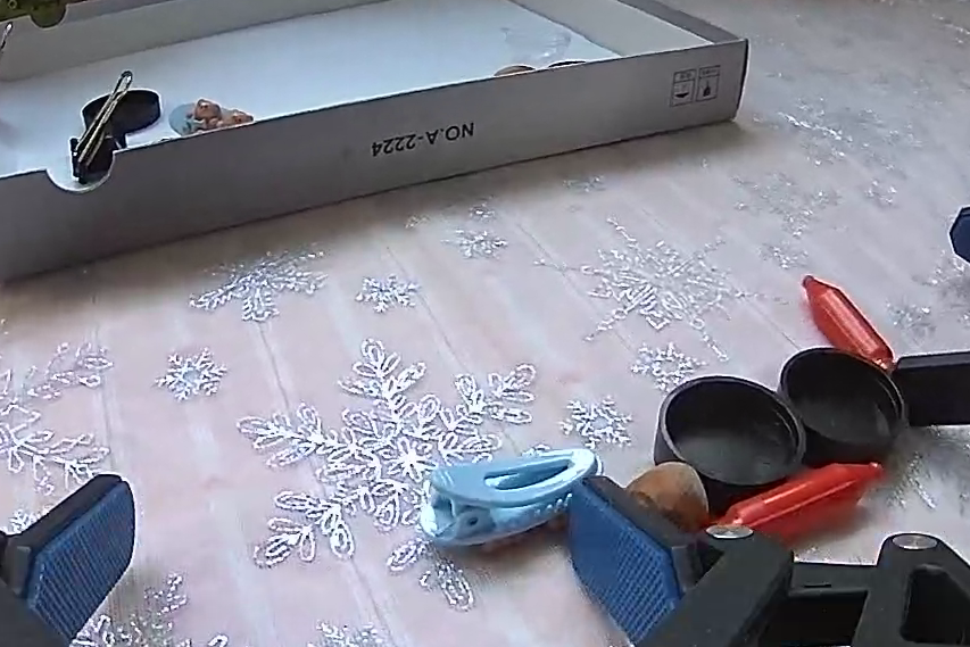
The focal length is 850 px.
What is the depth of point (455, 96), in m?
0.275
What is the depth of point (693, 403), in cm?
17.7
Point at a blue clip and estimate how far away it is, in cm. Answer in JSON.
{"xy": [498, 498], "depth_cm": 15.7}
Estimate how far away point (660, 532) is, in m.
0.109
